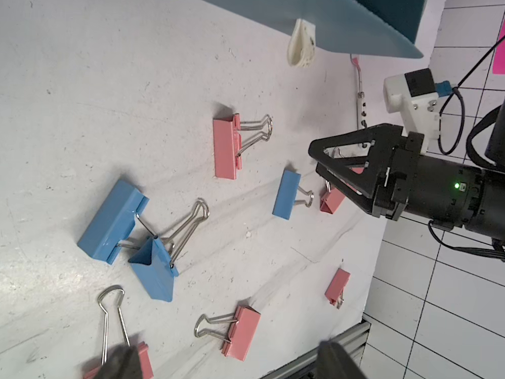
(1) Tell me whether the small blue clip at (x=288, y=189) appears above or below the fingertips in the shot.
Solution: Above
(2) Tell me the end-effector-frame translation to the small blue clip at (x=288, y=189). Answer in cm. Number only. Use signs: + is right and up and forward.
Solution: +8.2, -11.7, +28.2
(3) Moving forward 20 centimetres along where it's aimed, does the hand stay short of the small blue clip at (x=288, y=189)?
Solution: Yes
